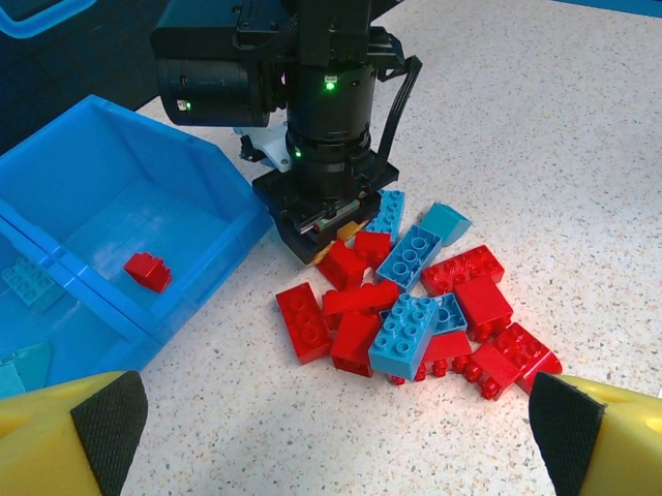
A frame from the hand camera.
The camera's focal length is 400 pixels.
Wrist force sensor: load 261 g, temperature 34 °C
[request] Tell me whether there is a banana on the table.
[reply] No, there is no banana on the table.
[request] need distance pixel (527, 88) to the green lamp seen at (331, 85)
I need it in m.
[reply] 0.391
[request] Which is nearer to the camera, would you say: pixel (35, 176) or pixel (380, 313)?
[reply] pixel (380, 313)
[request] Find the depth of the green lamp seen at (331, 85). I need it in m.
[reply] 0.228
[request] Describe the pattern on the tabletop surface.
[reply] Small dark and brownish speckles
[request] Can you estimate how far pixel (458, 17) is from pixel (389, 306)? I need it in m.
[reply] 0.539
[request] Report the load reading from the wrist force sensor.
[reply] 261 g
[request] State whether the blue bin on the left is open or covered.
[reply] Open at the top
